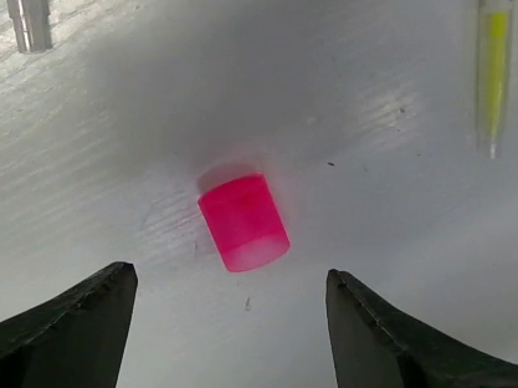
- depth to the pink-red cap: 174 millimeters
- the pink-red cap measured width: 25 millimeters
